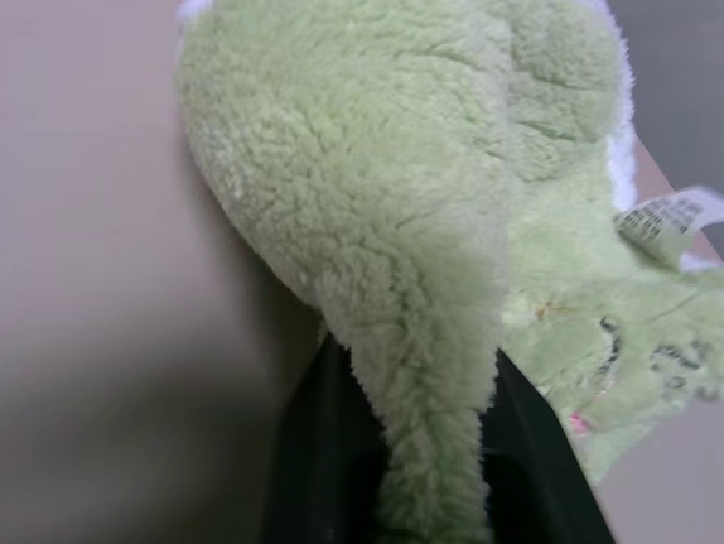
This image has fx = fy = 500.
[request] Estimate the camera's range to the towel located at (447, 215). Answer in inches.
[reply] 2.6in
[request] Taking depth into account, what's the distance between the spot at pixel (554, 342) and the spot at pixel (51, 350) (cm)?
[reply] 10.7cm
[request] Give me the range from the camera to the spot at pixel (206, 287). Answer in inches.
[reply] 4.5in
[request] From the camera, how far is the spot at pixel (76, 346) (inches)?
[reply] 3.9in
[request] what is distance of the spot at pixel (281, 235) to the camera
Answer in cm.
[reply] 7.3cm
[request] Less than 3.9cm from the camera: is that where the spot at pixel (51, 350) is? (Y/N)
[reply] N
